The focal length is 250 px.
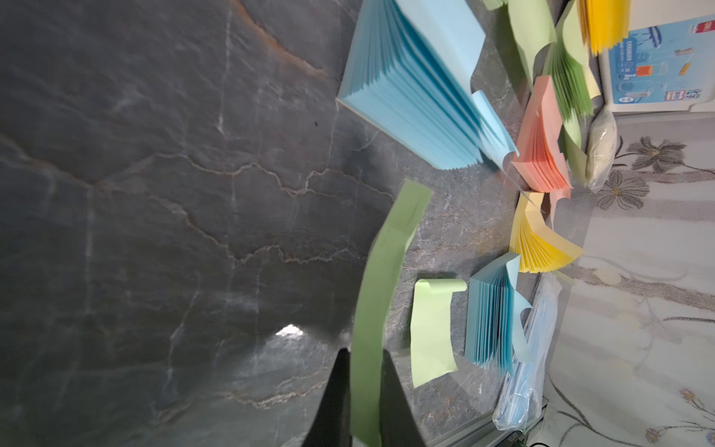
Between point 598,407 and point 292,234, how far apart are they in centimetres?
84.7

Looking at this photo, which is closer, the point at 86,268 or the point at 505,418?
the point at 86,268

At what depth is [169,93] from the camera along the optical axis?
65 mm

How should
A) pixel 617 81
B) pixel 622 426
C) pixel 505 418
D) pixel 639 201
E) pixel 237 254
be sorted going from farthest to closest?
1. pixel 639 201
2. pixel 622 426
3. pixel 617 81
4. pixel 505 418
5. pixel 237 254

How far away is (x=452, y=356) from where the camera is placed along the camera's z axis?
0.195 m

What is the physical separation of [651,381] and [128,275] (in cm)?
88.7

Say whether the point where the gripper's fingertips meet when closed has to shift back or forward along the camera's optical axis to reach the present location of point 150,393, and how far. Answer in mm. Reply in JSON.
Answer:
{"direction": "back", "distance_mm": 21}

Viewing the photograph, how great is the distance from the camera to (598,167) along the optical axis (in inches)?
16.57

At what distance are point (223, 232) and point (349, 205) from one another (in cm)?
5.0

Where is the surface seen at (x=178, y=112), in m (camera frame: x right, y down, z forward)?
(-0.050, -0.028, 0.067)

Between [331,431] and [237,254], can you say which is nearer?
[331,431]

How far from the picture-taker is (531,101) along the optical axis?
0.220 metres

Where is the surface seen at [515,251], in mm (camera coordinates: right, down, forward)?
(152, 28, 248)

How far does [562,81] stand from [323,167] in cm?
27.8

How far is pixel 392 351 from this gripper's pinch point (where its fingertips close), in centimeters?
6.3

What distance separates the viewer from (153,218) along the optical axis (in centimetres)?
6.8

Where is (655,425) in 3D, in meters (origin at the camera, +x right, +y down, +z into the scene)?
(0.610, 0.399, 0.517)

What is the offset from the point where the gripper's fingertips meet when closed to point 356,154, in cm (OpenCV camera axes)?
(-0.3, -7.8, 1.3)

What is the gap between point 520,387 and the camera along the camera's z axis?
0.349m

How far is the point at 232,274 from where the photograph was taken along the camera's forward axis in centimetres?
8.4

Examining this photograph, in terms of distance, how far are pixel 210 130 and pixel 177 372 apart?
7.1 cm

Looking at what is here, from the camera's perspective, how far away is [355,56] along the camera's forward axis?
0.307 ft

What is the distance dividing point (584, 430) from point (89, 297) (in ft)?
2.942

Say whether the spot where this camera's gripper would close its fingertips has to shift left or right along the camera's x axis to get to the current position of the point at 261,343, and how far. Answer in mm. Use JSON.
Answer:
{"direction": "left", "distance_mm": 39}

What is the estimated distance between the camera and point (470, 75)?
5.50 inches

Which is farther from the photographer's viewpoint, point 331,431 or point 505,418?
point 505,418

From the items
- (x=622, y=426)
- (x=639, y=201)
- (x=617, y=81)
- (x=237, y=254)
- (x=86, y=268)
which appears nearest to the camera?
(x=86, y=268)
